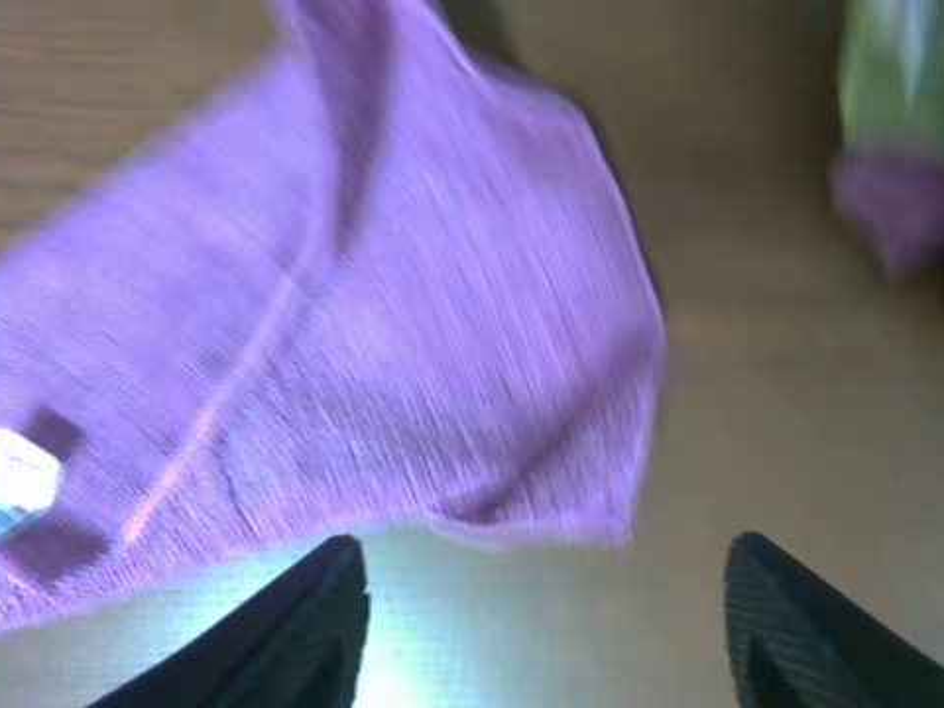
Question: In order to align with the cloth at (321, 331), should the arm translate left or right? Return JSON.
Answer: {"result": "left"}

Question: Would a 20 centimeters advance of the TCP along its approach vector fall short of the cloth at (321, 331)? Return JSON.
Answer: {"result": false}

